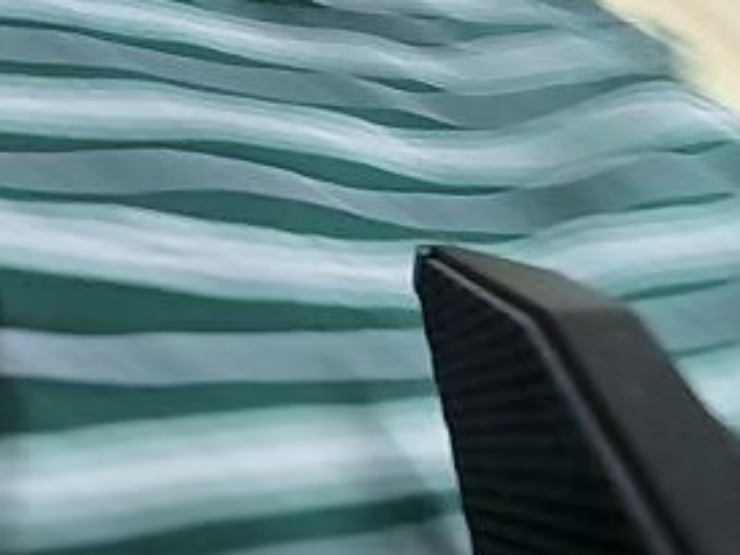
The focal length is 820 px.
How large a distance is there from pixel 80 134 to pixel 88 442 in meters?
0.059

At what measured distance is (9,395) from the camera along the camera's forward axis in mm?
100

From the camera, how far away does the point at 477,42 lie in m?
0.247

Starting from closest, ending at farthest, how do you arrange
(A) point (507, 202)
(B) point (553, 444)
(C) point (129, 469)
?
(B) point (553, 444)
(C) point (129, 469)
(A) point (507, 202)

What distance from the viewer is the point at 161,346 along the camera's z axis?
0.117m

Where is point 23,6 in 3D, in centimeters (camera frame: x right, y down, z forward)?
(-6.9, -5.4, 15.2)

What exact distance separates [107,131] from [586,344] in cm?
9.7

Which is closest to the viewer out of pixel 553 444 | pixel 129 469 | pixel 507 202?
pixel 553 444

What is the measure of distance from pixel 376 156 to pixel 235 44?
42 mm

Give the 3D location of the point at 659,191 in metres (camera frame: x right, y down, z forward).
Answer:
(0.071, -0.022, 0.226)

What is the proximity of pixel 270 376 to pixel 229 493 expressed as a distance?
2.1 centimetres

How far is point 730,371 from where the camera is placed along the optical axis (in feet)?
0.621

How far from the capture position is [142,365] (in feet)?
0.371

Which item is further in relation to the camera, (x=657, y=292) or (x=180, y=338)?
(x=657, y=292)

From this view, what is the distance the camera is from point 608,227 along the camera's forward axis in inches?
8.11

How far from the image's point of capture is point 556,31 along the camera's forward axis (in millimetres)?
270

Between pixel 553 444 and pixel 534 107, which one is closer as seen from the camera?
pixel 553 444

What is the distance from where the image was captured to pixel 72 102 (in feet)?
0.463

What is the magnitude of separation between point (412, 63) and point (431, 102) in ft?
0.053

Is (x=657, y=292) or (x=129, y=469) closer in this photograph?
(x=129, y=469)

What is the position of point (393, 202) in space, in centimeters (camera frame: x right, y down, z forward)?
(0.5, -1.6, 17.4)

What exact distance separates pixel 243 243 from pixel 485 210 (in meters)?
0.067

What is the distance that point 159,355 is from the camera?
11.6cm
